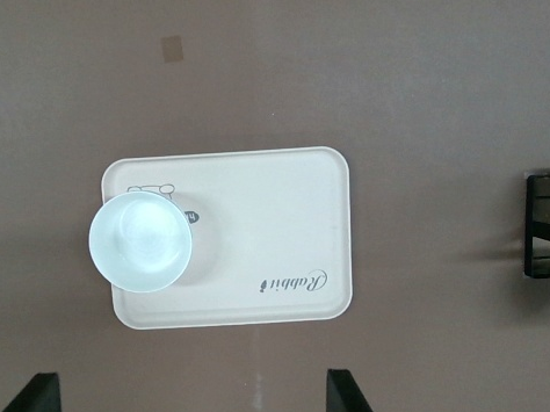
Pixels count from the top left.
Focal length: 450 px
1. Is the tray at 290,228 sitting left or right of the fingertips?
Right.
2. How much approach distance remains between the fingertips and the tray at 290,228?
About 0.407 m.
